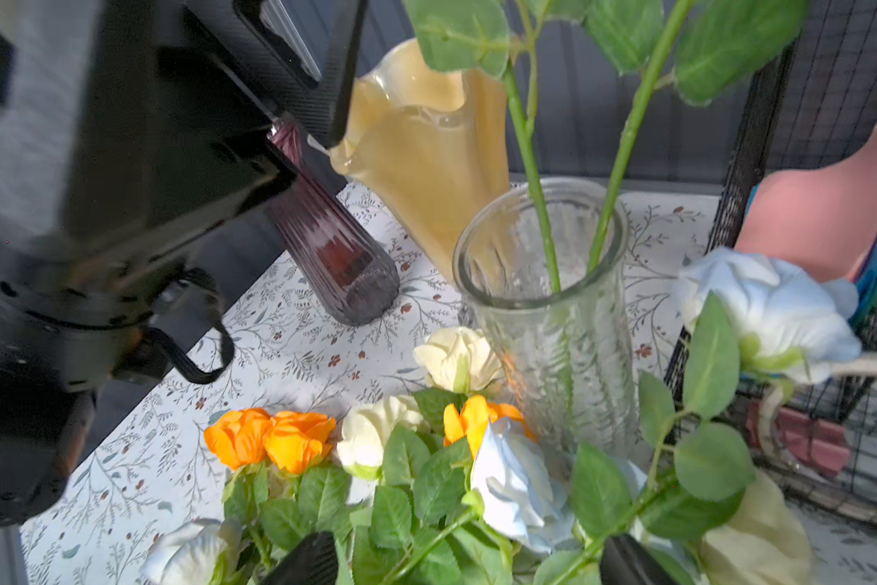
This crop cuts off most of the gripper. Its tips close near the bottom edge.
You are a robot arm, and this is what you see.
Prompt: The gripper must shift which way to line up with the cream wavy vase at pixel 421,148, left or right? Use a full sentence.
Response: Aligning the TCP with the cream wavy vase at pixel 421,148 requires a shift to the left.

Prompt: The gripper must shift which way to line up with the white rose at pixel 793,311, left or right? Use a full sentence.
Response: Aligning the TCP with the white rose at pixel 793,311 requires a shift to the right.

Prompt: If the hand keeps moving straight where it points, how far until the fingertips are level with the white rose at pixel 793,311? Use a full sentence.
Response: The white rose at pixel 793,311 lies ahead of the gripper tips, along the gripper axis, by 11.0 centimetres.

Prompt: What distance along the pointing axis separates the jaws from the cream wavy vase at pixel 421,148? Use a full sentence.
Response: The along-axis distance from the fingertips to the cream wavy vase at pixel 421,148 works out to 17.5 centimetres.

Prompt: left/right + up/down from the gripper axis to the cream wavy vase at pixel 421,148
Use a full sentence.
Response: It's 3.0 centimetres to the left and 7.9 centimetres up in the gripper's frame.

